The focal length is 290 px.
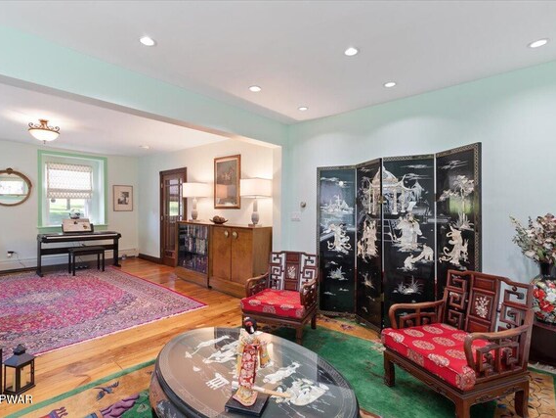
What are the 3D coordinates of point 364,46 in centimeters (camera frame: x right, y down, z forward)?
(68, -127, 227)

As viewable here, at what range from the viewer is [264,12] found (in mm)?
1854

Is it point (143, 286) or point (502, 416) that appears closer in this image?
point (502, 416)

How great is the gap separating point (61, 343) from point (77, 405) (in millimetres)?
1212

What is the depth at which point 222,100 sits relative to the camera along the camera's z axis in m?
3.37

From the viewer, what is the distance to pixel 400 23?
6.51 ft

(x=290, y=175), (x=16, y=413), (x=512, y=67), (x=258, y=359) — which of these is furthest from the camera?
(x=290, y=175)

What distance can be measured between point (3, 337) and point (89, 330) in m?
0.78

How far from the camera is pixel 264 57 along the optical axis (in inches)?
94.7

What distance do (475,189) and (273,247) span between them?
105 inches

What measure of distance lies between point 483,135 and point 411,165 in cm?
68

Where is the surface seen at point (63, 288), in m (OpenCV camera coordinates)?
(-3.56, 1.31, 4.67)

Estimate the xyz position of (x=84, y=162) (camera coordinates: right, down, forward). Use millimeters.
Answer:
(-4635, -1102, 6769)

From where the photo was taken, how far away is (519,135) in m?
2.68

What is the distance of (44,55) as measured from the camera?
2.15m

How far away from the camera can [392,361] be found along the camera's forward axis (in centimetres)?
222

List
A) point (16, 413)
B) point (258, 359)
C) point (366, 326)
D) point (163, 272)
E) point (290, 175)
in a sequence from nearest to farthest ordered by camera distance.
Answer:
point (258, 359)
point (16, 413)
point (366, 326)
point (290, 175)
point (163, 272)

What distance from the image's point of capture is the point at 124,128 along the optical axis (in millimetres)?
4645

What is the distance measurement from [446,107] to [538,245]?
1574mm

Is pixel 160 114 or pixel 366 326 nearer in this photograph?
pixel 160 114

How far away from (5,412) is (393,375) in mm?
2782

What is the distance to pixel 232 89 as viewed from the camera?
120 inches

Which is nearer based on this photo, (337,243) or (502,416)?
(502,416)
